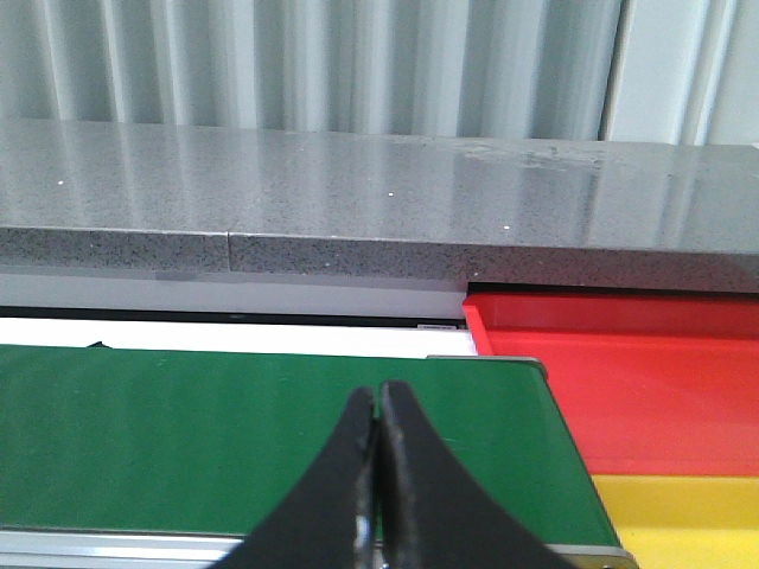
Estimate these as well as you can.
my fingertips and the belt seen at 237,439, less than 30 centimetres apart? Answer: yes
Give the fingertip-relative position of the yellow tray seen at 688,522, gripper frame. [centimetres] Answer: 17.7 to the right / 18.5 down / 17.2 forward
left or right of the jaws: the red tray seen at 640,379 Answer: right
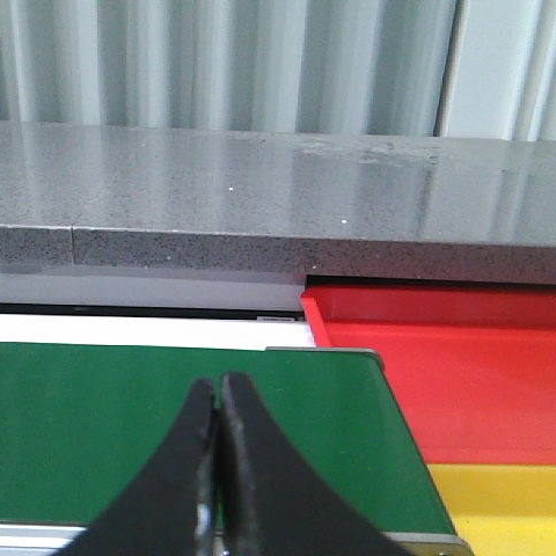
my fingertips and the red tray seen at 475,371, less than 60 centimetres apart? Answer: yes
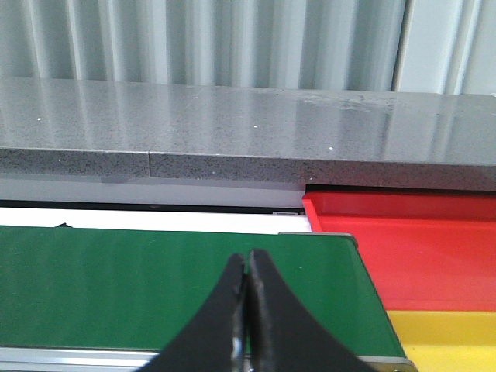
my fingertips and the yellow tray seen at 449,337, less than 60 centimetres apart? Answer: yes
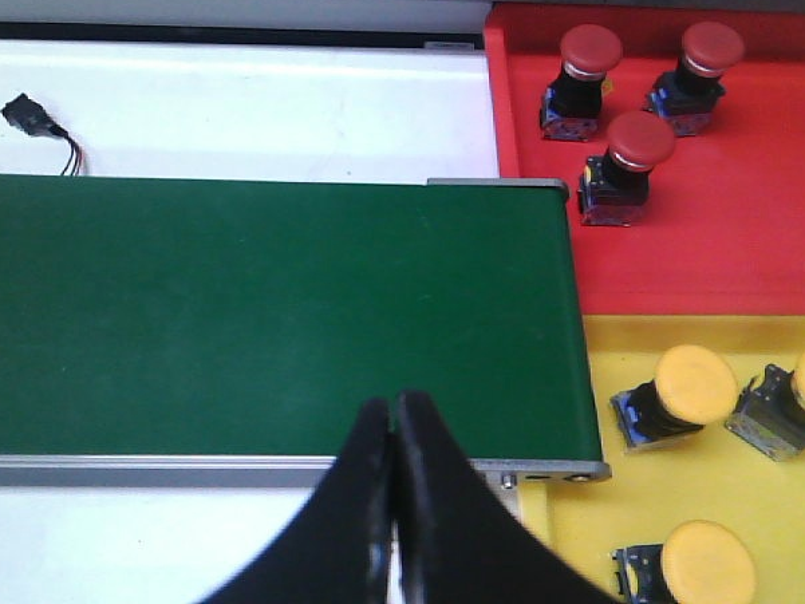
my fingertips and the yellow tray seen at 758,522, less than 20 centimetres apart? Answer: no
